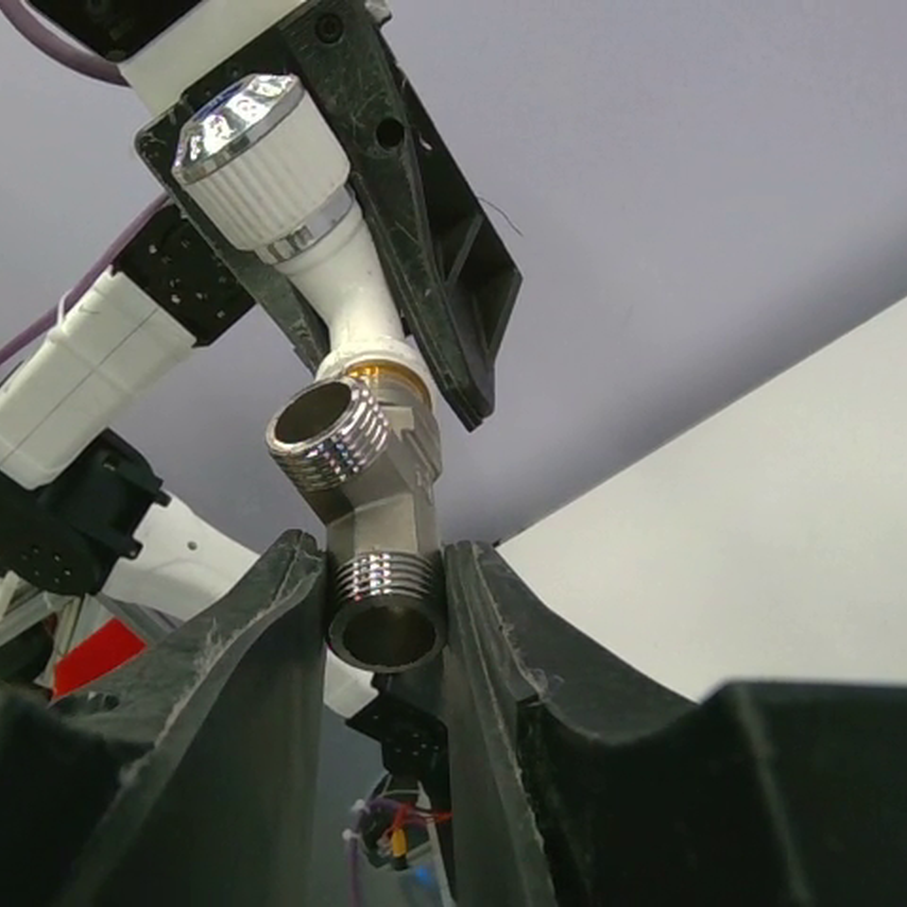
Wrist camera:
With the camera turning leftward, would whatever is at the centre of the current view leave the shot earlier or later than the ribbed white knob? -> Earlier.
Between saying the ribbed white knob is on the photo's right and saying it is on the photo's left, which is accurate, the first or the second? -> The second.
